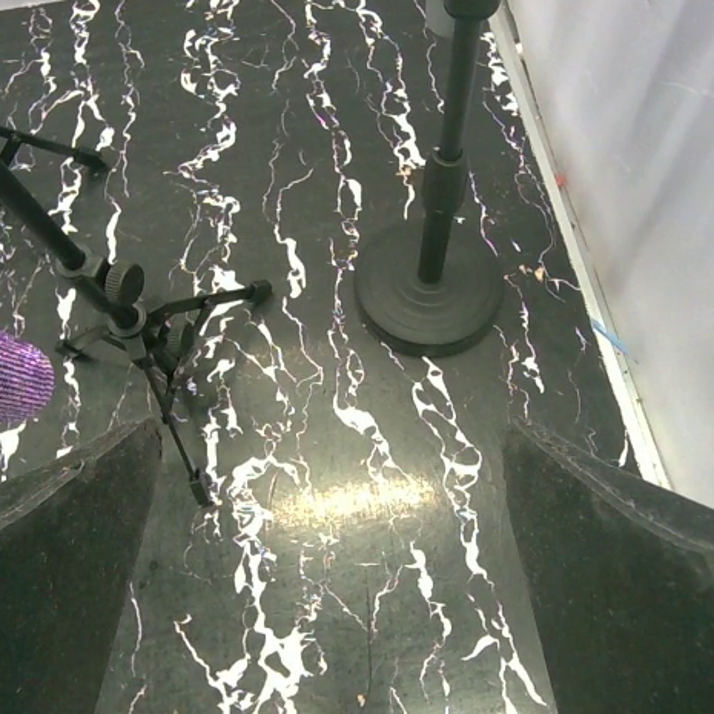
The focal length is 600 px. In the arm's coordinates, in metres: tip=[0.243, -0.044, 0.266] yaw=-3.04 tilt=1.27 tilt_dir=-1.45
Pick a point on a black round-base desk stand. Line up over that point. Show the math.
Black round-base desk stand: pixel (430, 287)
Spot straight below the gripper: (357, 540)
Offset right in the image ≈ 0.053 m
Offset up in the image ≈ 0.169 m
Image right, in the arm's axes = (cos(yaw), sin(yaw)) = (cos(-3.04), sin(-3.04)) = (-0.995, -0.101)
Image up, in the arm's axes = (-sin(yaw), cos(yaw)) = (0.101, -0.995)
Move = offset right × image right + offset up × image up = 0.053 × (-0.995, -0.101) + 0.169 × (0.101, -0.995) = (-0.036, -0.174) m
Goal = tip + move = (0.243, -0.044) + (-0.036, -0.174) = (0.207, -0.218) m
Distance to move = √((-0.036)² + (-0.174)²) = 0.178 m
Lined up already (within 0.02 m)? 0.178 ≥ 0.02, so no
